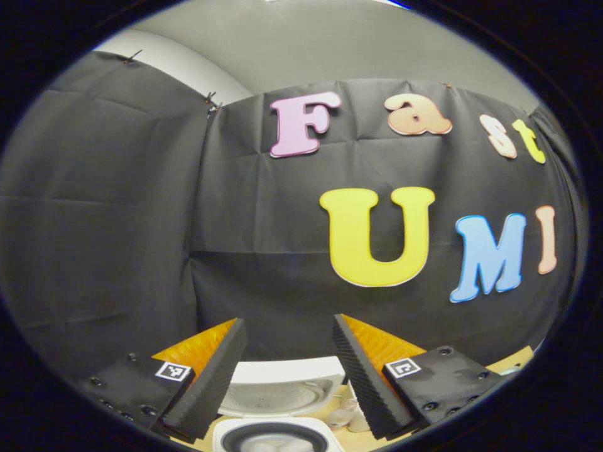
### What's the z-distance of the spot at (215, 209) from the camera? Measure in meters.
0.738 meters.

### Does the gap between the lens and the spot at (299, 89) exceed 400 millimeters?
Yes.

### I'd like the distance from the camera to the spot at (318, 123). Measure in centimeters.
69.8 centimeters.

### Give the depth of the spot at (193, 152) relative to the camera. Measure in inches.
29.8 inches.

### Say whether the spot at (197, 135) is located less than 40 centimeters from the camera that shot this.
No.

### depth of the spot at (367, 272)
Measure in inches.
22.6 inches.

